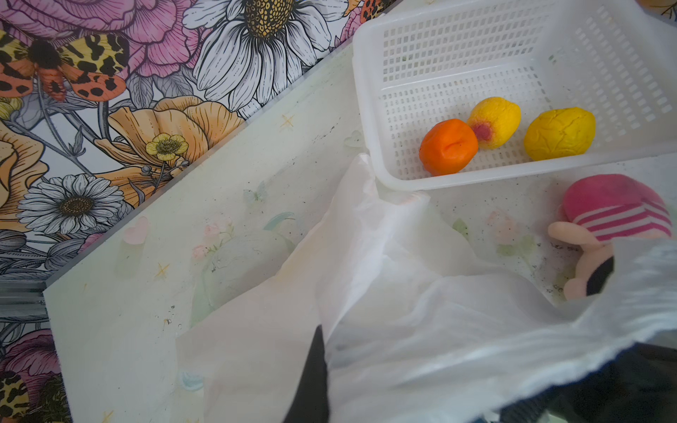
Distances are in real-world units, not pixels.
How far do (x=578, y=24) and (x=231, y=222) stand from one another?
630mm

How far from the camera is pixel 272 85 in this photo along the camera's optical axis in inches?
19.11

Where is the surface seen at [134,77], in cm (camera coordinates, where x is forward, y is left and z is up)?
(33.3, 27.4, 16.5)

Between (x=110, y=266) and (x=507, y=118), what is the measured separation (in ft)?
2.220

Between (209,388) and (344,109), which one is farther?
(344,109)

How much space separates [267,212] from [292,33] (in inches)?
12.18

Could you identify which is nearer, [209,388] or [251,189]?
[209,388]

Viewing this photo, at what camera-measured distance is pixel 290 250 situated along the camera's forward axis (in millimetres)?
380

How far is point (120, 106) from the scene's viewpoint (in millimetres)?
346

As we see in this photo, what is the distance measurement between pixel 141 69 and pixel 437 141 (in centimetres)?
41.9

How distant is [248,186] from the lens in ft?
1.410

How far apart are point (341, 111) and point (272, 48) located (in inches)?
6.38

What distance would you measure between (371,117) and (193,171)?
1.158 ft

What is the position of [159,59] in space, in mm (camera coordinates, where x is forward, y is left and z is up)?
(336, 241, 190)

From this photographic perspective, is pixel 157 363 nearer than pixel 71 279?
Yes

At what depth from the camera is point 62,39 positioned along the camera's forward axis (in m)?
0.268

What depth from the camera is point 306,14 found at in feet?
1.402

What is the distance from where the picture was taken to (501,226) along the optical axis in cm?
34.1

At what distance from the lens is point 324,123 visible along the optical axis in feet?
1.466

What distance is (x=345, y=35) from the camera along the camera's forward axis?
1.681 feet

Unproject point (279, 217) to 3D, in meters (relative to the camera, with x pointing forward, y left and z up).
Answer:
(0.402, 0.085, -0.022)

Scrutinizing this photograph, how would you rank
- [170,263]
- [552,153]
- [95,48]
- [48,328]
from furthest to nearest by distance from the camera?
[48,328] > [170,263] > [552,153] > [95,48]

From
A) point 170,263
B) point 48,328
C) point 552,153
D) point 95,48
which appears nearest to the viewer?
point 95,48
